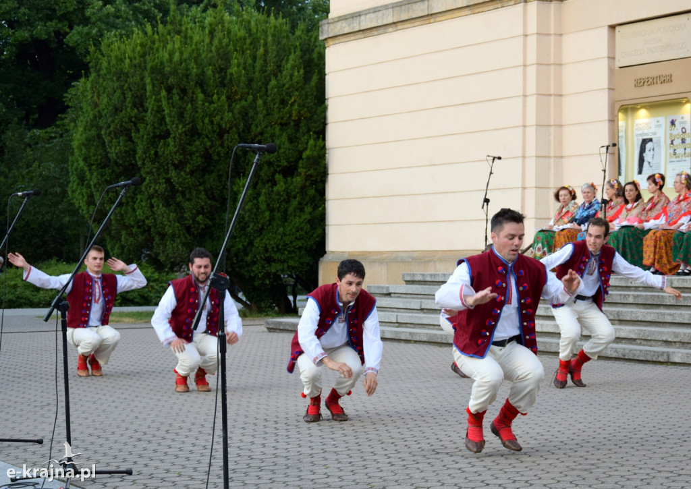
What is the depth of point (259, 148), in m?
6.227
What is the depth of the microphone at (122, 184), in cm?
676.2
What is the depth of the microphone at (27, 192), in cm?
748.6
